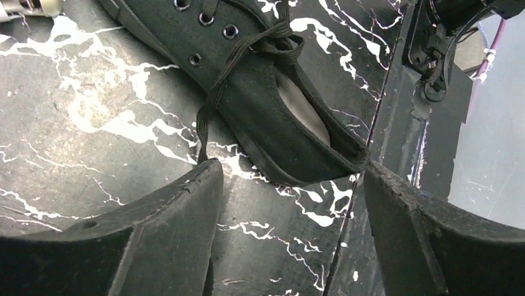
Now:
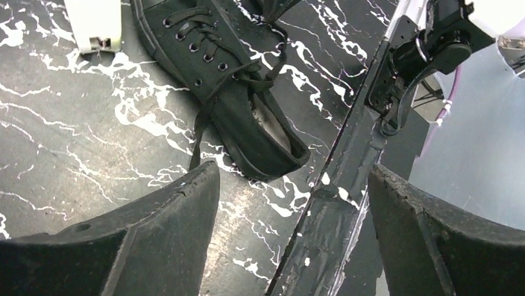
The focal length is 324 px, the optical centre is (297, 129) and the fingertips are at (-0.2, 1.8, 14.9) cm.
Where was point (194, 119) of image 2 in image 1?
[194, 112]
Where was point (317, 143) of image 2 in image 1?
[354, 122]
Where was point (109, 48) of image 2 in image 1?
[42, 11]
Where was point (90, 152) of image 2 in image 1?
[39, 185]
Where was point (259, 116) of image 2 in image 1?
[284, 99]
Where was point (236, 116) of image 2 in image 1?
[256, 105]
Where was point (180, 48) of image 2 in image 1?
[159, 4]
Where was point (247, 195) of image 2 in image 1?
[277, 207]
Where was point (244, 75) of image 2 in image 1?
[268, 44]
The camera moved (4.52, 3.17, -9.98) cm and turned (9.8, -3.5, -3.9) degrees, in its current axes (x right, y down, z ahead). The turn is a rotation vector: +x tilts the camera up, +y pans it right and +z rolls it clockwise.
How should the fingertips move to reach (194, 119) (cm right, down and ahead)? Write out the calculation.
Same point in image 1: (194, 112)
Lens distortion: small
Corrected for the turn = (194, 112) rotated by (-9.8, 3.5, 3.9) degrees = (215, 161)
Disparity in y = 161 - 119 = 42 px
Pixels from centre = 161 - 129 = 32 px
Depth = (focal length * move down - pixels from centre * move ahead) / disparity = (324 * 3.17 - 32 * (-9.98)) / 42 = (1027.08 - (-319.36)) / 42 = 1346.44 / 42 = 32.1 cm
Right of the camera = (x - centre x) * depth / focal length = (194 - 297) * 32.1 / 324 = -10.2 cm
Down from the camera = (y - centre y) * depth / focal length = (119 - 129) * 32.1 / 324 = -1.0 cm
From the fingertips = (right, down, depth) - fingertips = (-10.2, -1.0, 32.1) - (-0.2, 1.8, 14.9) = (-10.0, -2.8, 17.2) cm
Would closing now pinch that exact spot? no
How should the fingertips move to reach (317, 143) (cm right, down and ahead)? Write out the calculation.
Same point in image 1: (354, 122)
Lens distortion: small
Corrected for the turn = (354, 122) rotated by (-9.8, 3.5, 3.9) degrees = (374, 183)
Disparity in x = 374 - 317 = 57 px
Pixels from centre = 374 - 297 = 77 px
Depth = (focal length * move right - pixels from centre * move ahead) / disparity = (324 * 4.52 - 77 * (-9.98)) / 57 = (1464.48 - (-768.46)) / 57 = 2232.94 / 57 = 39.2 cm
Right of the camera = (x - centre x) * depth / focal length = (317 - 297) * 39.2 / 324 = 2.4 cm
Down from the camera = (y - centre y) * depth / focal length = (143 - 129) * 39.2 / 324 = 1.7 cm
From the fingertips = (right, down, depth) - fingertips = (2.4, 1.7, 39.2) - (-0.2, 1.8, 14.9) = (2.6, -0.1, 24.3) cm
Would closing now pinch that exact spot? no
